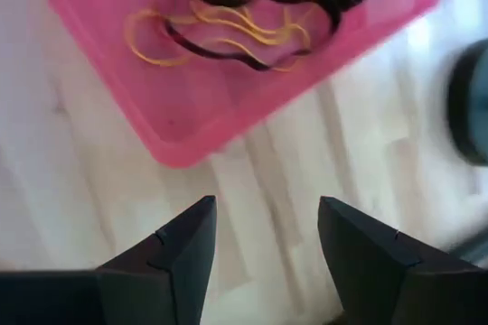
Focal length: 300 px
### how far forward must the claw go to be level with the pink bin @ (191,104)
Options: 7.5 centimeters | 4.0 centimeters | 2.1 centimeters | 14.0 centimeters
14.0 centimeters

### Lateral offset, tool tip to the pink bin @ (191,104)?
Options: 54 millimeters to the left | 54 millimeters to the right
54 millimeters to the left

